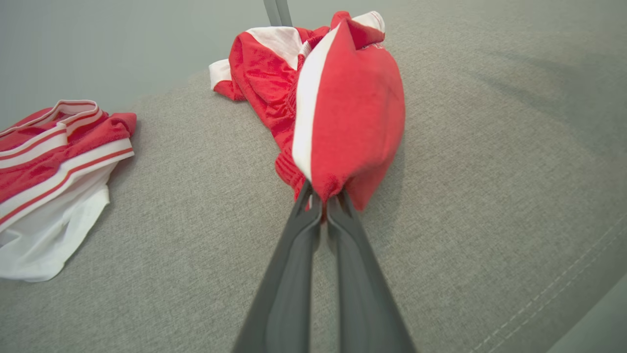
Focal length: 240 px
**What distance separates the garment at (357, 107) from the camera?
(A) 10 centimeters
(B) 6 centimeters**
(A) 10 centimeters

**Can you tell me which is farther away, the jersey at (48, 151) or the surface at (150, 314)?
(A) the surface at (150, 314)
(B) the jersey at (48, 151)**
(B) the jersey at (48, 151)

**Work out how far the surface at (498, 248) is from the camera's viewpoint.
(A) 8 centimeters
(B) 13 centimeters
(C) 5 centimeters
(D) 23 centimeters**
(B) 13 centimeters

**What's the distance from my viewpoint to the surface at (99, 48)?
(A) 51 centimeters
(B) 103 centimeters
(C) 73 centimeters
(D) 146 centimeters**
(A) 51 centimeters

**Estimate, in the real 3D scene, the distance from the garment at (357, 107) to the surface at (566, 84).
(A) 84 centimeters
(B) 43 centimeters
(C) 164 centimeters
(D) 22 centimeters**
(D) 22 centimeters

**Distance, the jersey at (48, 151) to the surface at (468, 126)?
(A) 13 centimeters
(B) 21 centimeters
(C) 34 centimeters
(D) 56 centimeters**
(C) 34 centimeters

**Along the viewing direction, how far away is the surface at (566, 84)?
(A) 31 centimeters
(B) 19 centimeters**
(B) 19 centimeters

